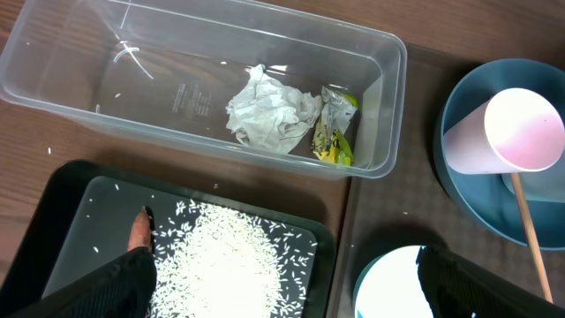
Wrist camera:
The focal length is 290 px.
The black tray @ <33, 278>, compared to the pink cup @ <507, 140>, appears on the left side in the image.
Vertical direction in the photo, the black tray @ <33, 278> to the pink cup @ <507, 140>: up.
